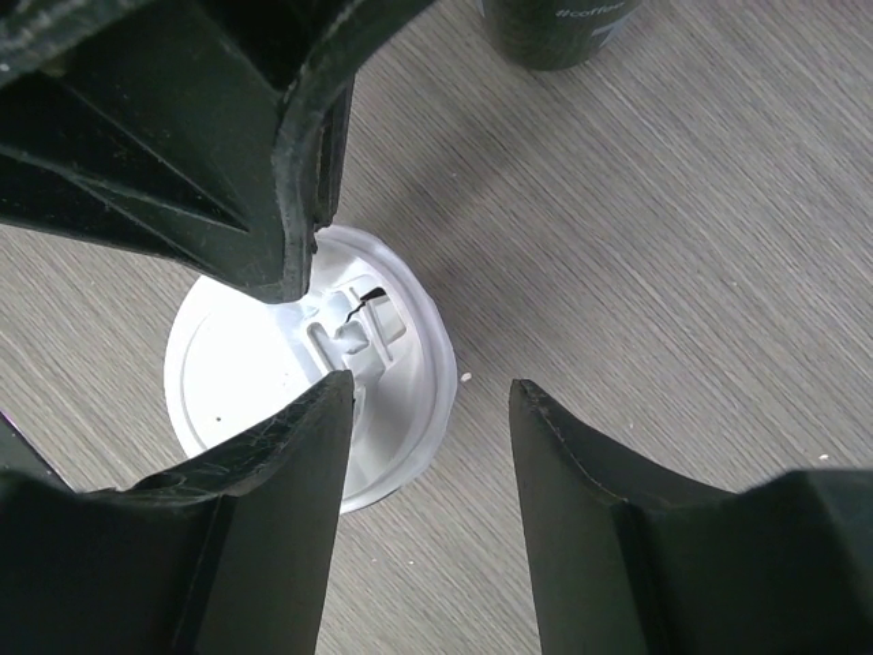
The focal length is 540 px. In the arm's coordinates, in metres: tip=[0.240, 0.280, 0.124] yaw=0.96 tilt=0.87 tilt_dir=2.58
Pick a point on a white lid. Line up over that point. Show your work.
White lid: at (243, 355)
Going straight down, the gripper lands at: (429, 390)
Error right in the image ≈ -0.056 m
Error up in the image ≈ 0.010 m
Image right, in the arm's axes = (cos(yaw), sin(yaw)) = (cos(0.96), sin(0.96)) = (0.574, 0.819)
Image up, in the arm's axes = (-sin(yaw), cos(yaw)) = (-0.819, 0.574)
Move = error right × image right + error up × image up = -0.056 × (0.574, 0.819) + 0.010 × (-0.819, 0.574) = (-0.040, -0.040) m
New position = tip + move = (0.240, 0.280) + (-0.040, -0.040) = (0.200, 0.240) m
Length of the move = √((-0.040)² + (-0.040)²) = 0.057 m
Lined up to begin with (within 0.02 m)? 0.057 ≥ 0.02, so no
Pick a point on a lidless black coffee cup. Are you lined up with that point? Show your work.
Lidless black coffee cup: at (543, 34)
Going straight down, the gripper lands at: (429, 390)
Error right in the image ≈ 0.037 m
Error up in the image ≈ 0.126 m
Image right, in the arm's axes = (cos(yaw), sin(yaw)) = (cos(0.96), sin(0.96)) = (0.574, 0.819)
Image up, in the arm's axes = (-sin(yaw), cos(yaw)) = (-0.819, 0.574)
Move = error right × image right + error up × image up = 0.037 × (0.574, 0.819) + 0.126 × (-0.819, 0.574) = (-0.082, 0.103) m
New position = tip + move = (0.240, 0.280) + (-0.082, 0.103) = (0.158, 0.383) m
Length of the move = √((-0.082)² + 0.103²) = 0.132 m
Lined up (within 0.02 m)? 0.132 ≥ 0.02, so no
